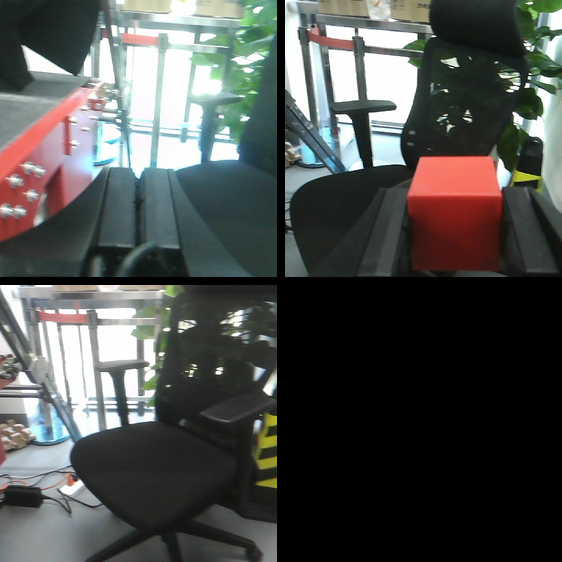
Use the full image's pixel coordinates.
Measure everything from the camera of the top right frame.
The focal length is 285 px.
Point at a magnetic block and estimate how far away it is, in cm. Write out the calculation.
Position in the image: (455, 210)
Endpoints: (408, 213), (501, 213)
Size in the image = 501 − 408 = 93 px
Actual size ≈ 3.1 cm
Depth = focal length × actual size ÷ size in the image = 285 × 3.1 ÷ 93 = 9.5 cm
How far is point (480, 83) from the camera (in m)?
1.01
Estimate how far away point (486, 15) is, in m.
0.88
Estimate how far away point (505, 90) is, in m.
0.94
